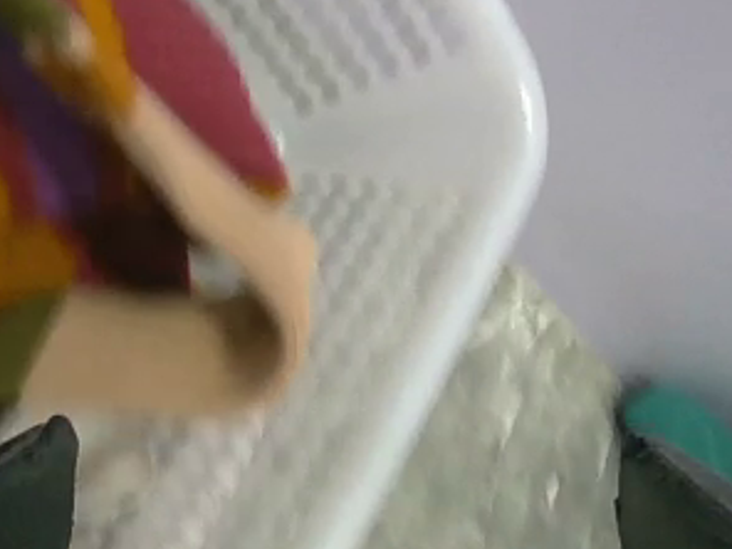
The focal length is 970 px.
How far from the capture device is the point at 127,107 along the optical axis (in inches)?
9.21

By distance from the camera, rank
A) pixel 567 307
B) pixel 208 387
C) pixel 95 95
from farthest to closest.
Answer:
pixel 567 307
pixel 208 387
pixel 95 95

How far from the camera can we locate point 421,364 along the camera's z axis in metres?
0.306

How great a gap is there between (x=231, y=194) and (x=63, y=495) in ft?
0.439

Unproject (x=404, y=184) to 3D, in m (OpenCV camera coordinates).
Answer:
(0.014, -0.033, 0.365)

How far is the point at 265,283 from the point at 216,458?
0.267 feet

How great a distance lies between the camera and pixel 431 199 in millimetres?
354

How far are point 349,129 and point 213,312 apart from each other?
0.431 ft

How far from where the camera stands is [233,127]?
0.310 meters

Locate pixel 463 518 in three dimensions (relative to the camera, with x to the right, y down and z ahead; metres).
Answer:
(0.049, 0.123, 0.481)

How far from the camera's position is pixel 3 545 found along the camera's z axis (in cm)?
12.0

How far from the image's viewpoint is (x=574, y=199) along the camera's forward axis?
0.466 m

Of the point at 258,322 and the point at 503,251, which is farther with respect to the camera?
the point at 503,251

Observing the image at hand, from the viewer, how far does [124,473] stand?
1.003 ft

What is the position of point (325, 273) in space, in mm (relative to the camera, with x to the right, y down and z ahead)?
(-15, 0, 352)

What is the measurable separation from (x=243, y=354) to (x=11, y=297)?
64 mm

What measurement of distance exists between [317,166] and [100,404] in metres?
0.163

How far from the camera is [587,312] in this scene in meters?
0.545

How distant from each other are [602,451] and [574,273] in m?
0.127

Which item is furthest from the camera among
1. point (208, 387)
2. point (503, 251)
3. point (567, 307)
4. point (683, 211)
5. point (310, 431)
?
point (567, 307)

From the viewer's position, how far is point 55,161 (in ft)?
0.888

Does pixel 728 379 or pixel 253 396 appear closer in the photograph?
pixel 253 396

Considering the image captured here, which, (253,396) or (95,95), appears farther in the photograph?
(253,396)
